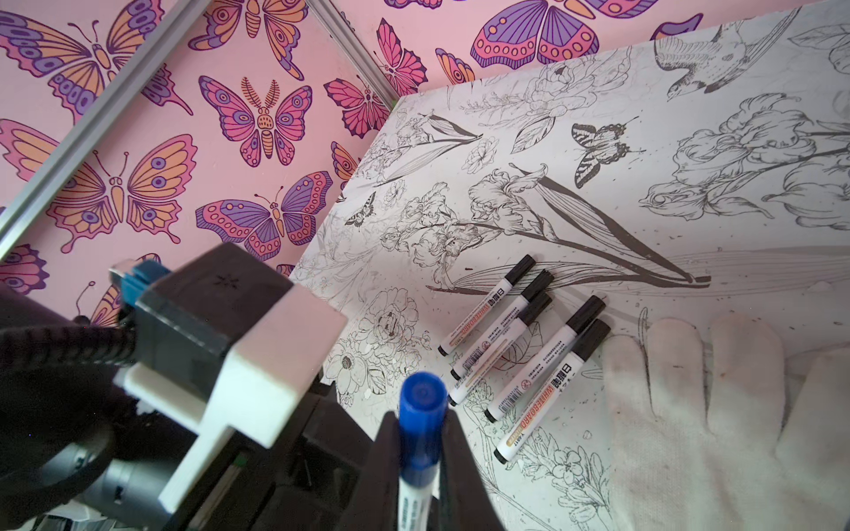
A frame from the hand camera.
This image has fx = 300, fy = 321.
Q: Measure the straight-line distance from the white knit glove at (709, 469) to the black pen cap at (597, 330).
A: 9.6 centimetres
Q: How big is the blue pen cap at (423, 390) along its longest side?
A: 3.5 centimetres
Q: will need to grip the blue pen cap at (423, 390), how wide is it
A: 1.1 centimetres
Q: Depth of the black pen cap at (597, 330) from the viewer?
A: 24.7 centimetres
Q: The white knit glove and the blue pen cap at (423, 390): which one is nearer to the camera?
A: the blue pen cap
